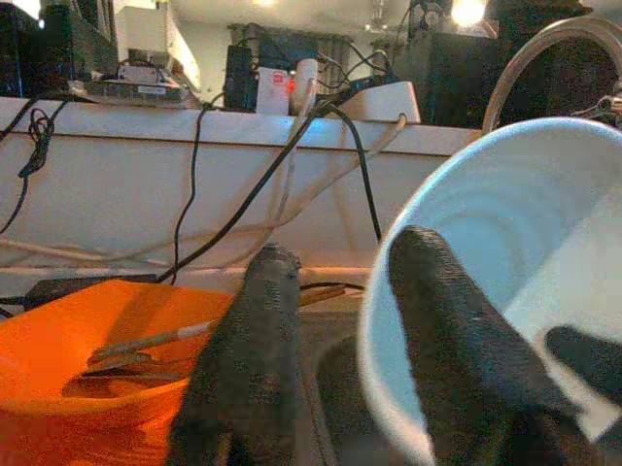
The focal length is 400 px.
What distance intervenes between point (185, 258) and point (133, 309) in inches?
3.53

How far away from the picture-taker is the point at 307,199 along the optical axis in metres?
0.49

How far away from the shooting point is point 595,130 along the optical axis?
0.14 m

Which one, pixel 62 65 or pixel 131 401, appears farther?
pixel 62 65

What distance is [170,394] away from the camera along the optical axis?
0.24m

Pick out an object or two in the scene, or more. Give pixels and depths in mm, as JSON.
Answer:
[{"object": "orange tray", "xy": [87, 340], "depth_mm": 346}]

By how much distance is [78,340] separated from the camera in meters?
0.34

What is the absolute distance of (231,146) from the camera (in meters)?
0.46

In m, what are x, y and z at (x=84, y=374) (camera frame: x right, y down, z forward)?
(-0.187, 0.111, 0.321)

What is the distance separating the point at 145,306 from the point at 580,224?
35.6 cm

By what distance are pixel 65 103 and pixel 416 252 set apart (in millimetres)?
457

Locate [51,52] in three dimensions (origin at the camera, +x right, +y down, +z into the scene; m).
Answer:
(-0.297, -0.213, 0.443)

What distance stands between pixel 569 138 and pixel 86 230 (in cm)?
48.1

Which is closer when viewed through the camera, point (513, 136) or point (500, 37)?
point (513, 136)

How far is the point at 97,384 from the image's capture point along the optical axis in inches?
12.52

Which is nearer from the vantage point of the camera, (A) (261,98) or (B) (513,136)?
(B) (513,136)

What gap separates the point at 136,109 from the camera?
0.43 m

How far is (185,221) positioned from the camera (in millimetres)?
471
